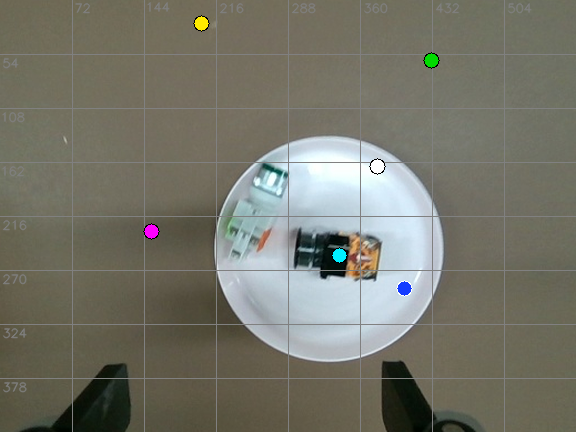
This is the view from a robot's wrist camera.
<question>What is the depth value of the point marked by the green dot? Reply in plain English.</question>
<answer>As far as I can tell, the point marked by the green dot is 34.3 centimetres from the camera.</answer>
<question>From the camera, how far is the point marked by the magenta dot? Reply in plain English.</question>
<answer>Measured from the camera, the point marked by the magenta dot is 37.8 centimetres away.</answer>
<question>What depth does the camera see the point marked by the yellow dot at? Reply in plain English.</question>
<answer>Seen from the camera, the point marked by the yellow dot lies at a depth of 35.7 centimetres.</answer>
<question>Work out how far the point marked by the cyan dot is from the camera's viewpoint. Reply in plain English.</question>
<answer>From where the picture was taken, the point marked by the cyan dot is about 33.5 centimetres away.</answer>
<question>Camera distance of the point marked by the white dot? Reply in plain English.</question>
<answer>The photo places the point marked by the white dot at a depth of 34.5 centimetres.</answer>
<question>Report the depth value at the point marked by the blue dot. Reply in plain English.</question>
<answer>Measured from the camera, the point marked by the blue dot is 35.5 centimetres away.</answer>
